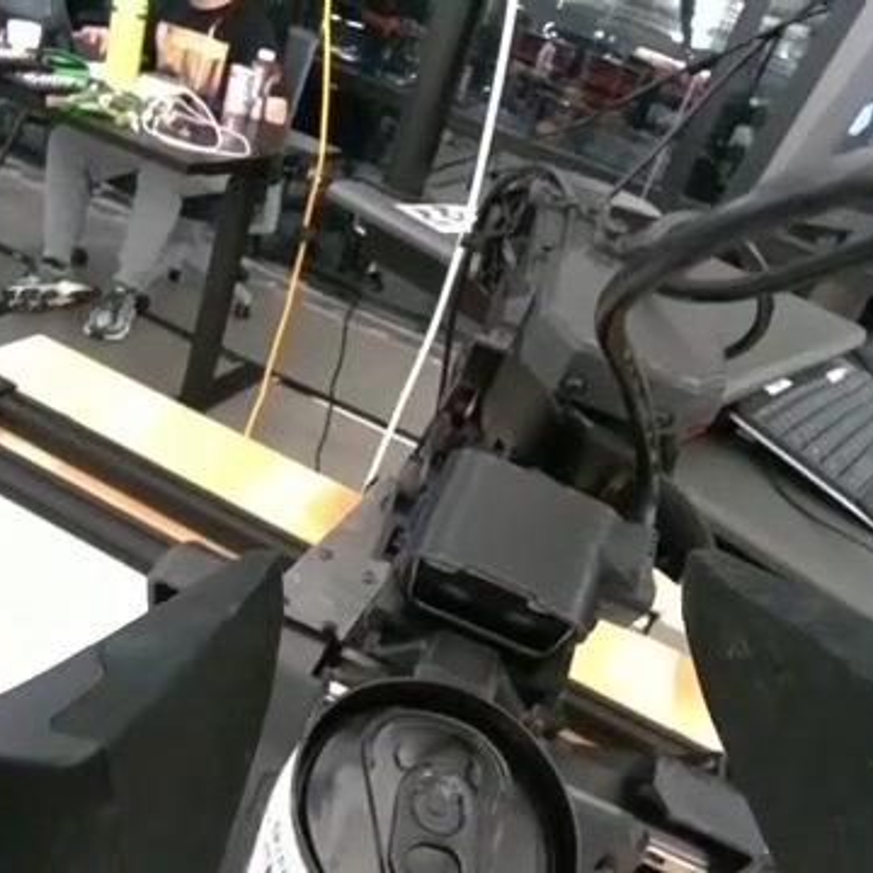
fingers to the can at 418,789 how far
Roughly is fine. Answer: Approximately 0.06 metres
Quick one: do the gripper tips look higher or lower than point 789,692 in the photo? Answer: Higher
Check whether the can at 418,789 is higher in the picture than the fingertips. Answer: No
